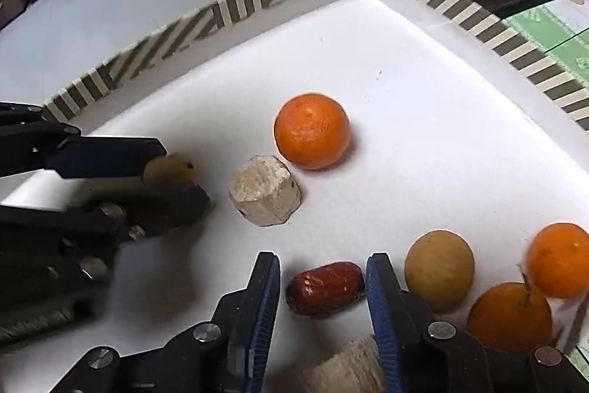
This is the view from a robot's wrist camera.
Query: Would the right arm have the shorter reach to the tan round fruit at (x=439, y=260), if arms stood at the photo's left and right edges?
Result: yes
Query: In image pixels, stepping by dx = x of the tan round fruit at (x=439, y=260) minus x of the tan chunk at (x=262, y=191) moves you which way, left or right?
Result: right
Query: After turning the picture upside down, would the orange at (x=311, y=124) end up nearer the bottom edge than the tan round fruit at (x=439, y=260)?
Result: yes
